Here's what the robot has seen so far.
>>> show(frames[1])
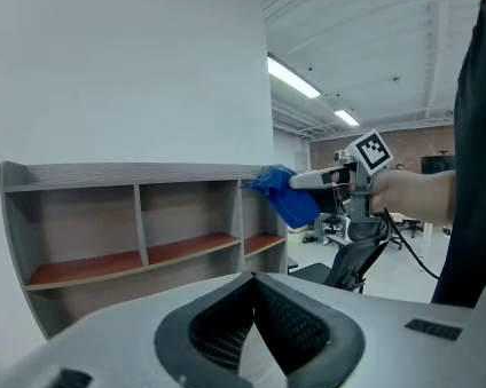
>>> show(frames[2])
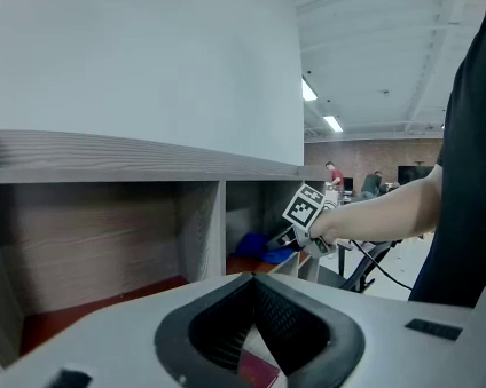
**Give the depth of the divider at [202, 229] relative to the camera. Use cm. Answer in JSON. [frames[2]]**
{"answer_cm": 27.0}

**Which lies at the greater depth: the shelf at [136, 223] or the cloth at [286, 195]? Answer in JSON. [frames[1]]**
{"answer": "shelf"}

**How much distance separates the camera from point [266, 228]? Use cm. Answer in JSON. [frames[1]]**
{"answer_cm": 82.0}

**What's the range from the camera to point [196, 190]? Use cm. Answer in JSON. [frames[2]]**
{"answer_cm": 27.3}

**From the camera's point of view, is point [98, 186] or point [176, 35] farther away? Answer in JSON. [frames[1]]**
{"answer": "point [176, 35]"}

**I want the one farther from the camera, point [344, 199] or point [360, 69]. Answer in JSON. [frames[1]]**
{"answer": "point [360, 69]"}

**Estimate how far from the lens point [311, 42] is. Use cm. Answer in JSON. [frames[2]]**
{"answer_cm": 159.6}

